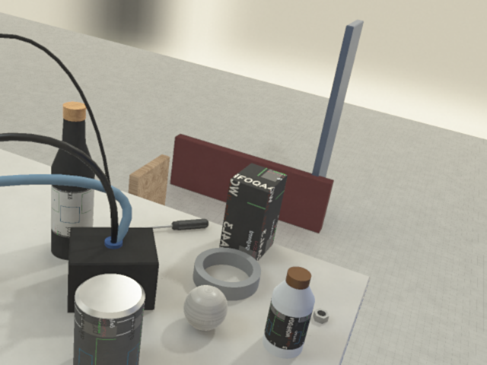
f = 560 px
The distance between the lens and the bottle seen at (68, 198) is 774 mm.
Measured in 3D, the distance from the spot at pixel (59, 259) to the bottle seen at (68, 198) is 106 mm.
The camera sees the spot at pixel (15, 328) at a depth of 683 mm.
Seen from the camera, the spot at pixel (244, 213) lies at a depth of 855 mm.
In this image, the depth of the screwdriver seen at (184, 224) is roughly 936 mm.
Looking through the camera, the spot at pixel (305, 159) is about 3788 mm away.
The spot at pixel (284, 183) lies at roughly 888 mm from the camera.
